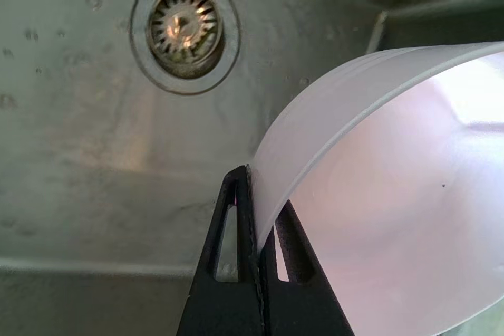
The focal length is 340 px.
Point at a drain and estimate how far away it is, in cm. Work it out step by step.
Pixel: (185, 30)
Endpoints: (132, 47), (238, 47)
Apparent size = 238 − 132 = 106 px
Real size ≈ 11.4 cm
Distance = focal length × real size / apparent size = 340 × 11.4 / 106 = 36.6 cm
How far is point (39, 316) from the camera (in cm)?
30.3
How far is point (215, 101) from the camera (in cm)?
38.3
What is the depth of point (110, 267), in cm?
38.1
